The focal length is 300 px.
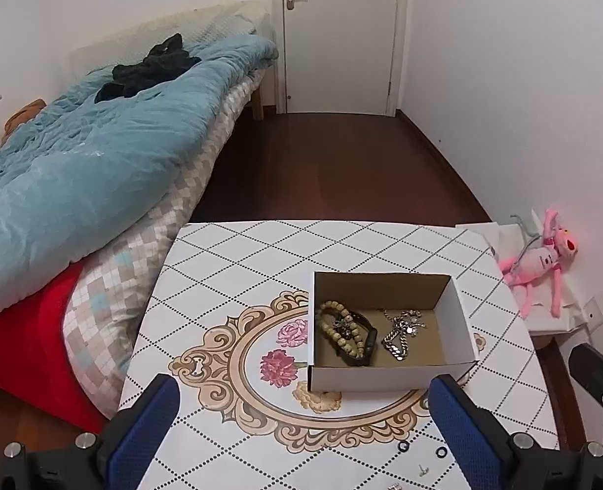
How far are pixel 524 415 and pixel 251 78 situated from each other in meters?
1.678

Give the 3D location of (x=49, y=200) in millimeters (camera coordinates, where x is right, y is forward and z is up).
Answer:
(-379, 338, 84)

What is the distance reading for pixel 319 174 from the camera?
1.509 meters

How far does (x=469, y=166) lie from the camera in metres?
1.286

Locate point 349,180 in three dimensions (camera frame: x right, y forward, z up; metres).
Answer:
(0.236, 1.470, 0.324)

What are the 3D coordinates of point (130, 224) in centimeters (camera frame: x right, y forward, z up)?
(-30.0, 47.4, 4.5)

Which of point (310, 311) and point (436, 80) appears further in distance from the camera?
point (436, 80)

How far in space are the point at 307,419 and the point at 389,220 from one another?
1.075 m

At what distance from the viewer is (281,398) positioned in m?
0.300

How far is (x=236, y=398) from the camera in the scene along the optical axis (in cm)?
29.9

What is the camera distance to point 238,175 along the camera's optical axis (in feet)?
4.941

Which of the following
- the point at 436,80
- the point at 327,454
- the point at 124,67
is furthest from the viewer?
the point at 436,80

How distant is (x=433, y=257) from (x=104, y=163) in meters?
0.571

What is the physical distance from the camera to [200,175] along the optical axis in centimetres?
69.7

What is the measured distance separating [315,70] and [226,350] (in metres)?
2.168

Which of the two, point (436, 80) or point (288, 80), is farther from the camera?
point (288, 80)

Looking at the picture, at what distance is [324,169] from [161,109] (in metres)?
1.045

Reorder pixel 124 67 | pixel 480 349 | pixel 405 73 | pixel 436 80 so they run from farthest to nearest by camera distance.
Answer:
pixel 405 73
pixel 436 80
pixel 124 67
pixel 480 349

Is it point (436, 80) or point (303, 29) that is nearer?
point (436, 80)

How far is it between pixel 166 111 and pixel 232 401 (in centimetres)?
62.6

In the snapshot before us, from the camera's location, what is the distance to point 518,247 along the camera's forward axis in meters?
0.804

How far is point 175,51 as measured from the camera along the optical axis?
132.9 cm

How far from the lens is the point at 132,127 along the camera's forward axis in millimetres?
514
